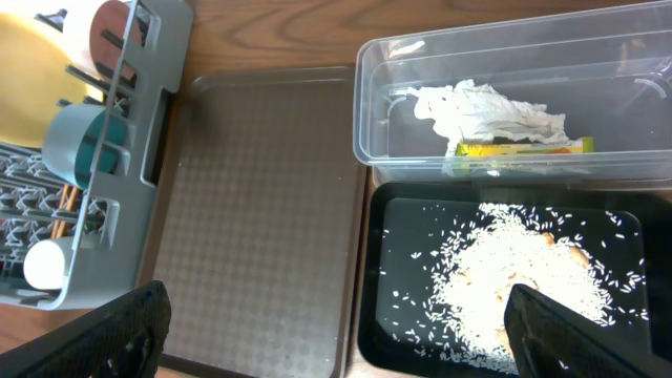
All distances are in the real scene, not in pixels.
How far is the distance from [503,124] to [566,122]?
0.234 feet

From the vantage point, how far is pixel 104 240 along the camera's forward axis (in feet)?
1.398

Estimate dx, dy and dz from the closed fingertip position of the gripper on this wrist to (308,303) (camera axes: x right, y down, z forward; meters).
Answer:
(-0.028, 0.100, 0.301)

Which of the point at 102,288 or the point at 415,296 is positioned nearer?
the point at 415,296

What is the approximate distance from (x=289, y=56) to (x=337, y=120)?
131 millimetres

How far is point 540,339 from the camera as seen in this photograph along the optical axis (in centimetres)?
7.6

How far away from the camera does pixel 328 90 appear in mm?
456

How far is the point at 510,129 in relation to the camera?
0.357 m

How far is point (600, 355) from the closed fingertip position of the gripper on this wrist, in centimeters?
5.9

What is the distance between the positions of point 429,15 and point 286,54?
0.203 metres

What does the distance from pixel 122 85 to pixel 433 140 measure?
1.332ft

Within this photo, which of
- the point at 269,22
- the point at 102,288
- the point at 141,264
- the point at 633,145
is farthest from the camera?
the point at 269,22

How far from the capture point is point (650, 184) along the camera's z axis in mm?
329

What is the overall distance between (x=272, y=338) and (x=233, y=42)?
42.9cm

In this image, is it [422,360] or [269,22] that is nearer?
[422,360]

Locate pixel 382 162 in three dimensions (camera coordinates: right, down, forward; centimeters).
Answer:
(4.6, -2.3, 31.3)

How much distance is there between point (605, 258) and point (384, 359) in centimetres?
23.9

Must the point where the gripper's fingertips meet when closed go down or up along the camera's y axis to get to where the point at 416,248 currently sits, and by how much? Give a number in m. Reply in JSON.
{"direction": "down", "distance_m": 0.032}

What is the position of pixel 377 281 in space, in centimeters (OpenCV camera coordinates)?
(5.0, 10.5, 38.2)

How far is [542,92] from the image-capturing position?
1.241ft

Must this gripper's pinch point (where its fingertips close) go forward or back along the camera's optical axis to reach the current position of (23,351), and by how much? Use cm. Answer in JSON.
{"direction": "back", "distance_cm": 3.1}

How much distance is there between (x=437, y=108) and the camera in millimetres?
390

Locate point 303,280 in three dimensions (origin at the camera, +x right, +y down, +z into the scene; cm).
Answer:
(-3.4, 11.0, 40.4)

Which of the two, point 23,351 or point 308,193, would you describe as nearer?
point 23,351

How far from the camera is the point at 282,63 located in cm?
49.0

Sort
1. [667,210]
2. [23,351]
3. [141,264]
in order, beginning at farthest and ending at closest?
[141,264], [667,210], [23,351]

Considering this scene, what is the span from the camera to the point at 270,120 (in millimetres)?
472
